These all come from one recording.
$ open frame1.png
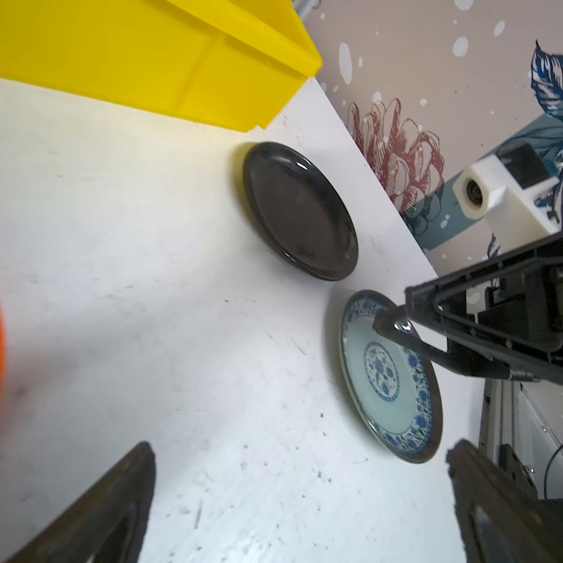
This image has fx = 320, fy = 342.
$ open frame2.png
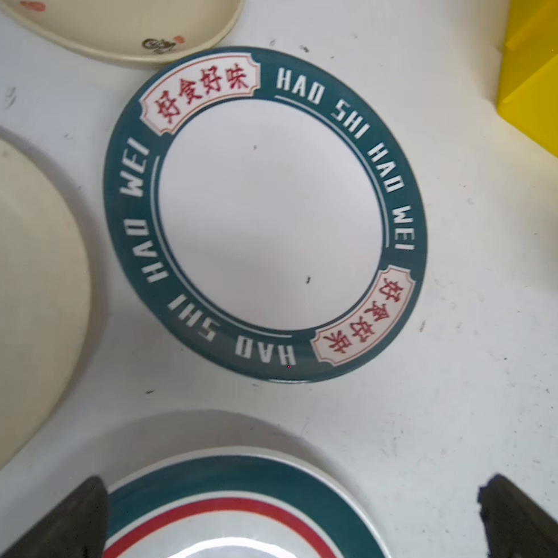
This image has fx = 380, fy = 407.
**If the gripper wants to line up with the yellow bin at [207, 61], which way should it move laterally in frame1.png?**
left

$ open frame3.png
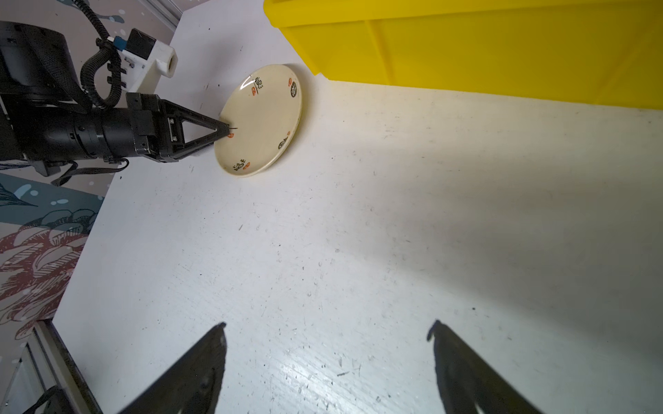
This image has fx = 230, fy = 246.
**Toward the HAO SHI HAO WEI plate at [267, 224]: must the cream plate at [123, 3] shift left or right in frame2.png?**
right

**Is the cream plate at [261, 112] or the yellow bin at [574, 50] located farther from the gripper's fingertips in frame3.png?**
cream plate

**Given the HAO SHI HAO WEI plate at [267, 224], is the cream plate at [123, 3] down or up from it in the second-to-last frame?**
up

